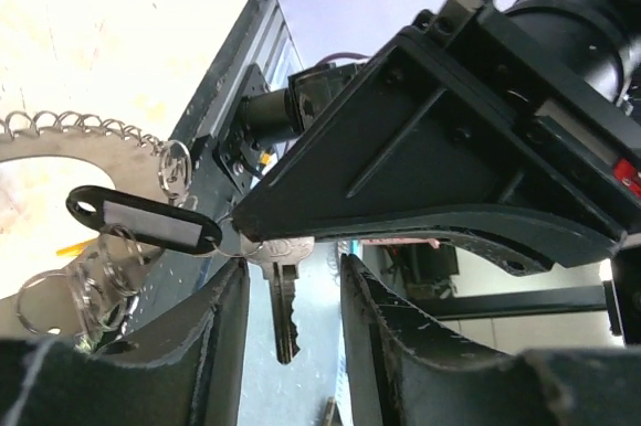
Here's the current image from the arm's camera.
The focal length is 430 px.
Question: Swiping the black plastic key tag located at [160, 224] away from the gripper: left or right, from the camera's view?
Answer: left

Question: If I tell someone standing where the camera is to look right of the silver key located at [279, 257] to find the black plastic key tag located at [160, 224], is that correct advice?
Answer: no

